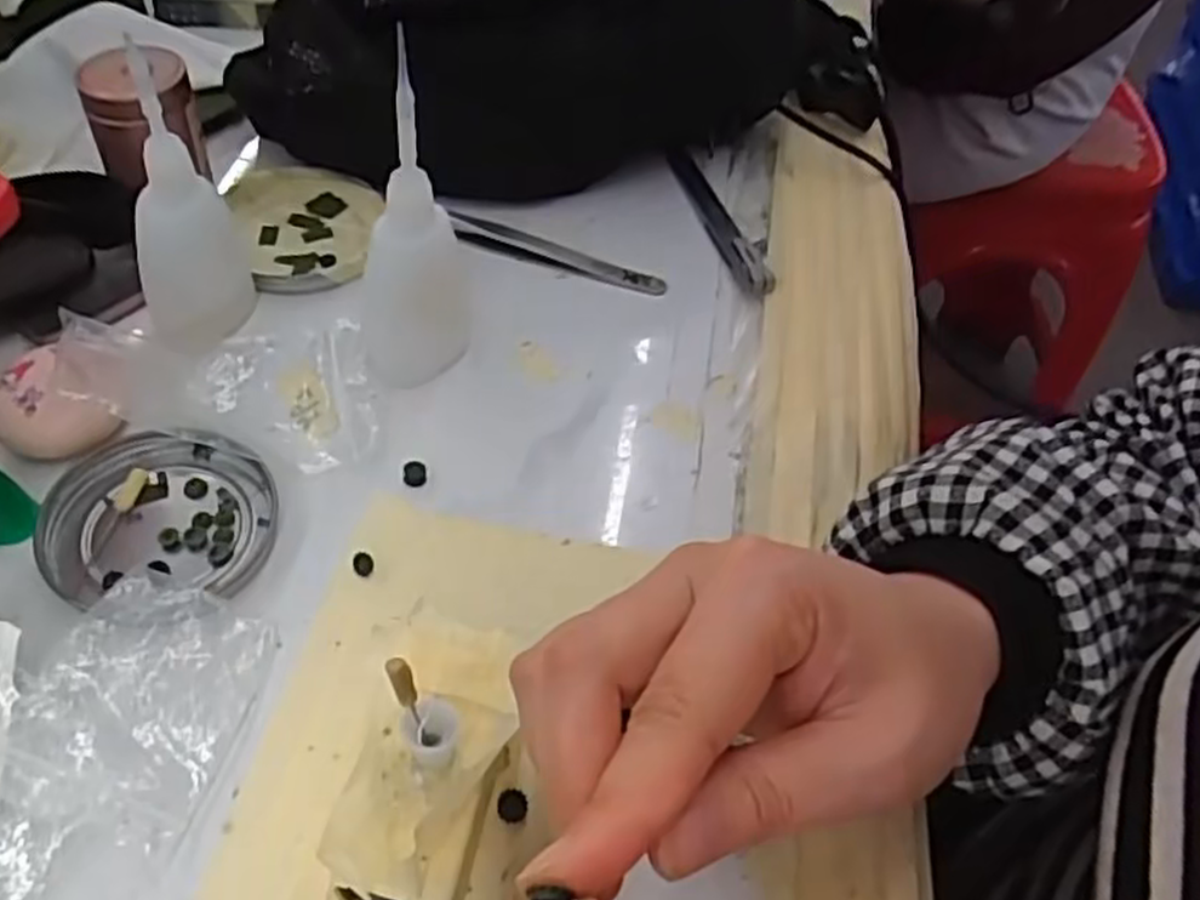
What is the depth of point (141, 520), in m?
0.323
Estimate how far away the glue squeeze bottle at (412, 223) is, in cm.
34.0
